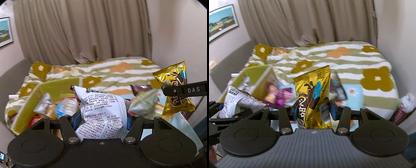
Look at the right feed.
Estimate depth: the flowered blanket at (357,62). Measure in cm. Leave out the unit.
79.0
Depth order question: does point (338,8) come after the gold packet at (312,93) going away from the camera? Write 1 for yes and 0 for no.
1
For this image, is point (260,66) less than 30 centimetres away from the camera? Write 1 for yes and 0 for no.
0
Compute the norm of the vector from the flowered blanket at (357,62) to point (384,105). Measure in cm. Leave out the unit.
46.3
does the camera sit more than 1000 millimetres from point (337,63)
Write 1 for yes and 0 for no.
0
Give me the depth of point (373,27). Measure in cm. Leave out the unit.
98.1
